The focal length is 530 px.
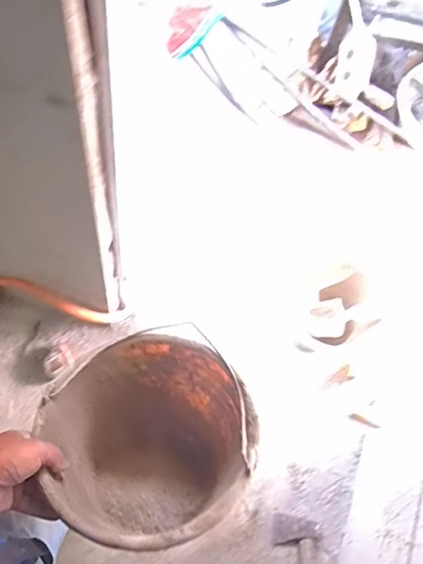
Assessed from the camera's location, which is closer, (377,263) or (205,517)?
(205,517)

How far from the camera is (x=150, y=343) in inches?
25.24

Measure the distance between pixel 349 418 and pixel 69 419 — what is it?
3.091 feet

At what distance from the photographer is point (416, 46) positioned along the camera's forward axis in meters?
1.815

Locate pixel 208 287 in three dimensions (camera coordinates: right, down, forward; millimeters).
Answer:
(-17, 28, 1487)

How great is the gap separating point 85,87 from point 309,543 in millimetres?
1095

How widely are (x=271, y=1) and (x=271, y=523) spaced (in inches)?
58.40

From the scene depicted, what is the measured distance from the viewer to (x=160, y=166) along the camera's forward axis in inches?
56.21

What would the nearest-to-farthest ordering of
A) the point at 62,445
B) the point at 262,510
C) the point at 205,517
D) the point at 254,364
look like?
the point at 205,517, the point at 62,445, the point at 262,510, the point at 254,364

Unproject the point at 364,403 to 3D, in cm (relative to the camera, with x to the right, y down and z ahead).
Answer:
(37.8, 32.1, 137.0)

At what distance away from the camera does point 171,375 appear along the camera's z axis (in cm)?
66.9

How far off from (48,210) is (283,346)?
0.733 metres

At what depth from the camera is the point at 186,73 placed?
1.423 metres

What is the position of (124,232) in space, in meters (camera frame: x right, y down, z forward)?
(-0.235, -0.116, 1.380)

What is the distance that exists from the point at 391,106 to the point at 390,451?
0.890 m

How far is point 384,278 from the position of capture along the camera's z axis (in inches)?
57.53

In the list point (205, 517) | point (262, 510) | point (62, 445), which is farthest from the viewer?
point (262, 510)

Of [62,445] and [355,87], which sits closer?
[62,445]

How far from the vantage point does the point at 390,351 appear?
138.2 cm

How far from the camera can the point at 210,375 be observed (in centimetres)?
64.4

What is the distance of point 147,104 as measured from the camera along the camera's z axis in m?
1.379

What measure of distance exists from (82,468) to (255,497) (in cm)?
73.6
